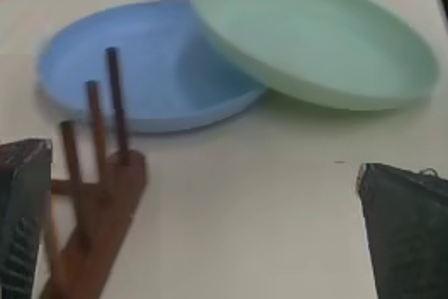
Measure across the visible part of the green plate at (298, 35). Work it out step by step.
Physical span ≈ 18.3 cm
Edges: (192, 0), (435, 81)
Apparent span = √((435 - 192)² + (81 - 0)²) = 256 px
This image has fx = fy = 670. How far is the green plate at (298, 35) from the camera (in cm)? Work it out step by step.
Depth = focal length × physical span / apparent span = 670 × 18.3 / 256 = 47.9 cm
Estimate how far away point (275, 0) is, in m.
0.564
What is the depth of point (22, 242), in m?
0.080
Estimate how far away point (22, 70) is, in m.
0.507
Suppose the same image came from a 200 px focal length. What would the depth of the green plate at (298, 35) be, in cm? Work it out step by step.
Depth = focal length × physical span / apparent span = 200 × 18.3 / 256 = 14.3 cm
